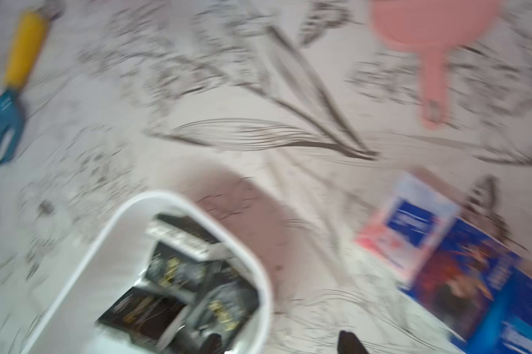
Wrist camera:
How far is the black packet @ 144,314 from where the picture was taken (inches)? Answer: 8.9 inches
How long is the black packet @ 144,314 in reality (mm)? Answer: 62 millimeters
